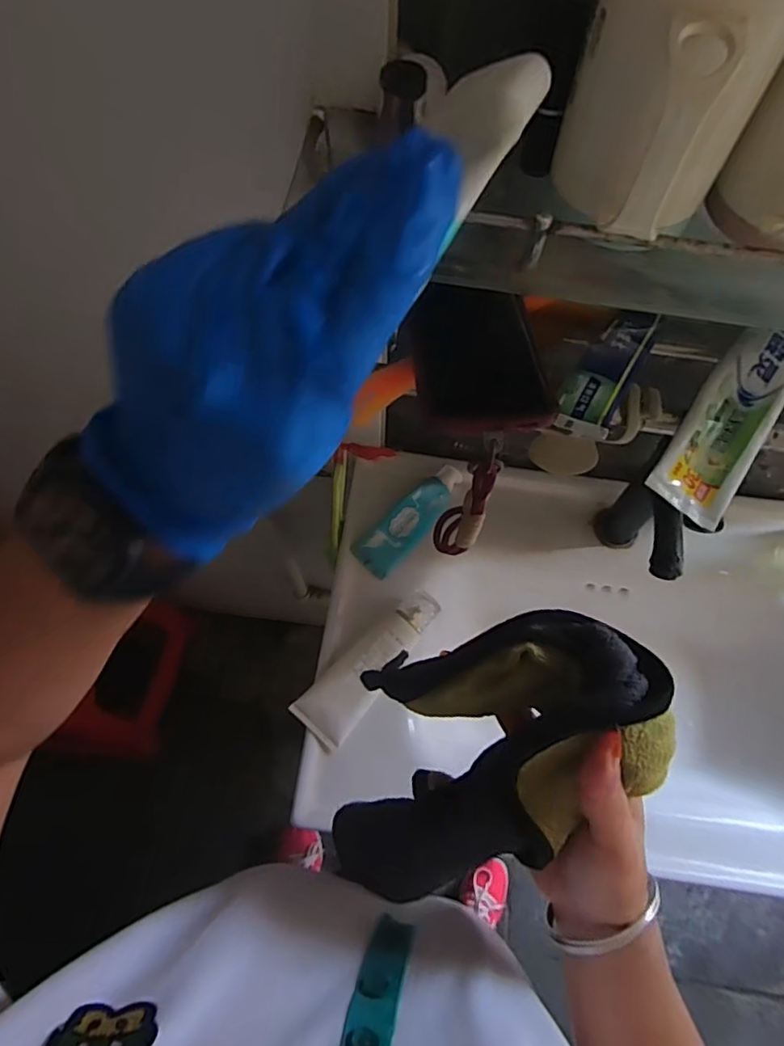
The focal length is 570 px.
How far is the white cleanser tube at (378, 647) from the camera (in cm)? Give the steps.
Opposite edges: (309, 732), (437, 603)
Physical span: about 17.8 cm
Span in pixels = sqrt((437 - 309)^2 + (732 - 603)^2) = 182 px
Depth = focal length * physical span / span in pixels = 570 * 17.8 / 182 = 55.7 cm
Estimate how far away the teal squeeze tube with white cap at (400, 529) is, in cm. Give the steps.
Opposite edges: (459, 471), (363, 567)
Physical span: about 15.0 cm
Span in pixels = sqrt((459 - 363)^2 + (567 - 471)^2) = 136 px
Depth = focal length * physical span / span in pixels = 570 * 15.0 / 136 = 62.9 cm
